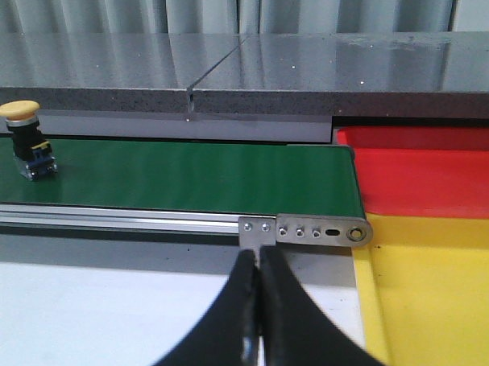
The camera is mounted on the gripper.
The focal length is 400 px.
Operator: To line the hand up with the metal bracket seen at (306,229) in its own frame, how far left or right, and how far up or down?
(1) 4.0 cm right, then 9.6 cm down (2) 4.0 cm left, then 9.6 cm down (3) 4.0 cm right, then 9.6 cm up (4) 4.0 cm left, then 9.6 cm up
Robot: 1
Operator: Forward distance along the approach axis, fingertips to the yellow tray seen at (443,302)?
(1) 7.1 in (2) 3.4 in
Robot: 1
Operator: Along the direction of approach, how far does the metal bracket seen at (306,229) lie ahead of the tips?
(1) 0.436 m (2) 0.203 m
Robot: 2
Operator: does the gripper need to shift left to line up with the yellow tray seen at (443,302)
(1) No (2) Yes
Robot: 1
